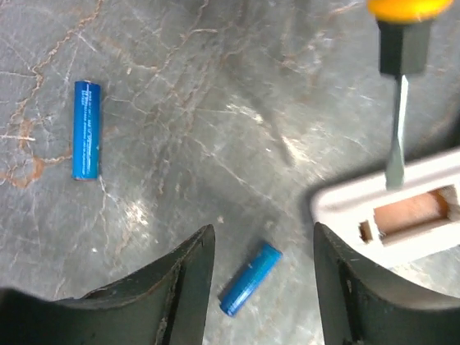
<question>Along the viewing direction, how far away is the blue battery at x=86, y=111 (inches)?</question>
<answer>5.4 in</answer>
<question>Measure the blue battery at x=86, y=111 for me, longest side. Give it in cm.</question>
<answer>4.2 cm</answer>
